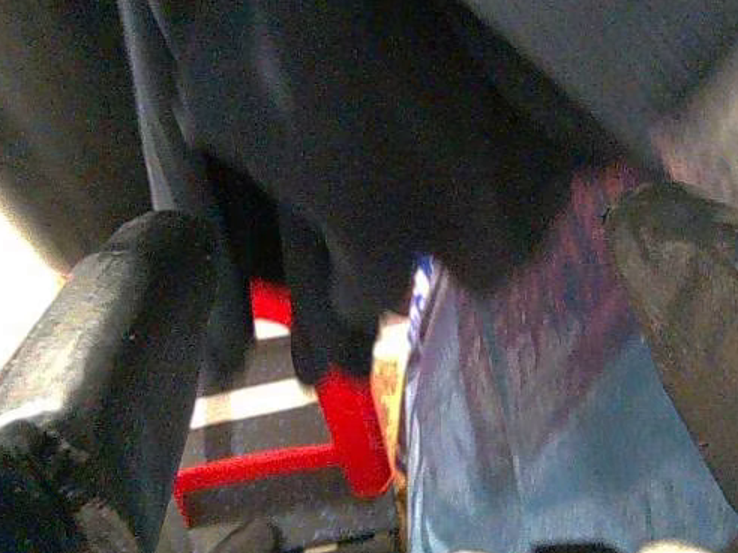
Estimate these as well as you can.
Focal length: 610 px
depth from camera for the point at (209, 426)
Round it. Don't use digits. Answer: eighty-four centimetres
Find the depth of the point at (428, 423). Round it. Don't use digits. Answer: fifty-three centimetres
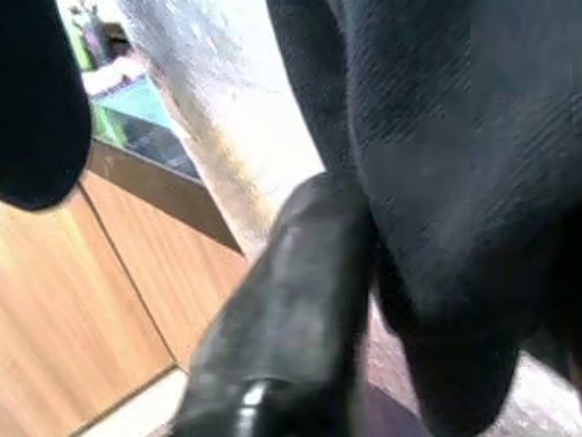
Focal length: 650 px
depth from camera for the point at (78, 332)
Round it. Don't use digits. Answer: one hundred twenty centimetres
Find the depth of the point at (47, 348). Round it. Don't use digits. Answer: one hundred nineteen centimetres
